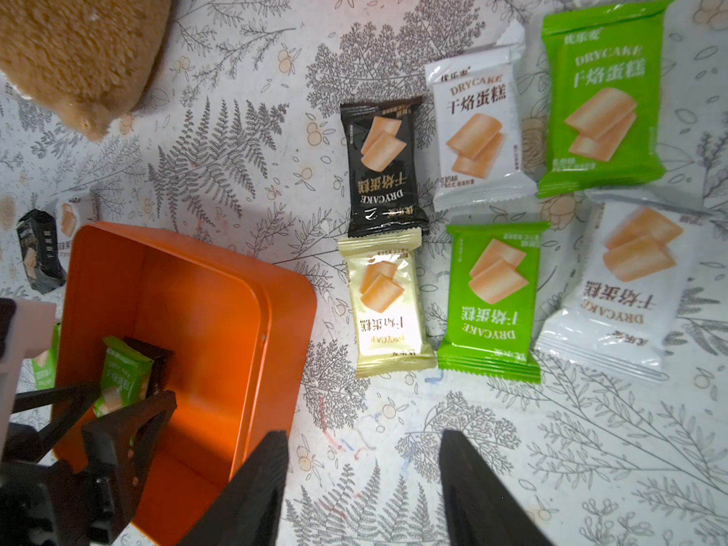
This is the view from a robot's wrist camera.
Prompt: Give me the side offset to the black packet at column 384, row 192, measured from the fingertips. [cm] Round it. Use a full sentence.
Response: The side offset from the fingertips to the black packet at column 384, row 192 works out to 1 centimetre right.

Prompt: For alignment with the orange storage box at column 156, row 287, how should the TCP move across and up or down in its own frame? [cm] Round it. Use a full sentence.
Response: Aligning the claw with the orange storage box at column 156, row 287 in the end effector's frame takes 19 centimetres left and 5 centimetres down.

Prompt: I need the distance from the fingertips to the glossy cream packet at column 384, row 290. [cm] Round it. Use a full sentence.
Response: The straight-line distance between the gripper tips and the glossy cream packet at column 384, row 290 is 10 centimetres.

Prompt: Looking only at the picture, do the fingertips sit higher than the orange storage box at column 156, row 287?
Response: No.

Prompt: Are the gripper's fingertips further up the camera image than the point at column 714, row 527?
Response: Yes.

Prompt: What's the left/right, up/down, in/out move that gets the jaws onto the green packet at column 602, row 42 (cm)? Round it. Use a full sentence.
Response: The end effector reaches the green packet at column 602, row 42 with its fingertips after moving 11 centimetres right, 11 centimetres up and 12 centimetres forward.

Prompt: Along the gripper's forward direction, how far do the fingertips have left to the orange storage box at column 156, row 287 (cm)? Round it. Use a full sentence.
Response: Along the tool axis, the orange storage box sits beyond the tool tip by 18 centimetres.

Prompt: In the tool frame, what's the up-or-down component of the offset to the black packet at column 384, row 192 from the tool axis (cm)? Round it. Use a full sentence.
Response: According to the wrist camera, the black packet at column 384, row 192 sits relative to the claw's center line at 5 centimetres up.

